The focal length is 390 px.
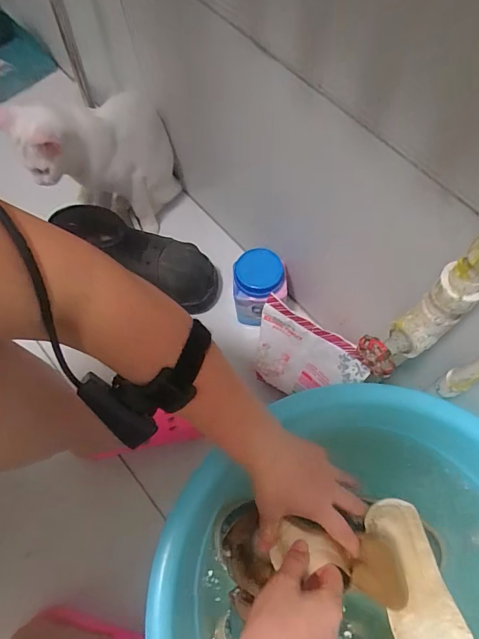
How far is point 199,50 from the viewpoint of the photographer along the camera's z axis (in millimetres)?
512

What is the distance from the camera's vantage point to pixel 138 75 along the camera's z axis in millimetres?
683

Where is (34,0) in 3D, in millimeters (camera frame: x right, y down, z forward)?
(-352, -545, 786)

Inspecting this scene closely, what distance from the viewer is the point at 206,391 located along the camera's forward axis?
1.013 feet

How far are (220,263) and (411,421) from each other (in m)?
0.483

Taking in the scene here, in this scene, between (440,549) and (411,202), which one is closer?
(440,549)

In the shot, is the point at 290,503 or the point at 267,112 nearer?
the point at 290,503

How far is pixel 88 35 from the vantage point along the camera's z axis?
70.5 cm

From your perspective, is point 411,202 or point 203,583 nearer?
point 203,583

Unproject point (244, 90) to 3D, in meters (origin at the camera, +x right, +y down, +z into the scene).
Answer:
(0.010, -0.275, 0.520)

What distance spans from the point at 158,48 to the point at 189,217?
0.859 feet

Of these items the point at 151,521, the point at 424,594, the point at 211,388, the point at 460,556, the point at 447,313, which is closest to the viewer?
the point at 211,388

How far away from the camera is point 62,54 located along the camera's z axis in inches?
34.84

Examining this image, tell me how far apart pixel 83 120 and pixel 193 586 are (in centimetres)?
62.8

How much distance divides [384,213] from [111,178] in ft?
1.384

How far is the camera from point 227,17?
41.1cm

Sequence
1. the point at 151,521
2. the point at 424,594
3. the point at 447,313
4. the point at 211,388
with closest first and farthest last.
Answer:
the point at 211,388, the point at 447,313, the point at 424,594, the point at 151,521

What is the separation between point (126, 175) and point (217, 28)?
10.96 inches

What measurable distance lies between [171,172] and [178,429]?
1.549ft

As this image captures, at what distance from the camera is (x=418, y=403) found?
0.424 meters

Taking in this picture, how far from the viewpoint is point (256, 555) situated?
38.3cm

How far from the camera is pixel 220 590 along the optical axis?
16.75 inches

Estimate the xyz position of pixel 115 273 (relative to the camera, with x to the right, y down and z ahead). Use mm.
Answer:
(-83, -28, 279)
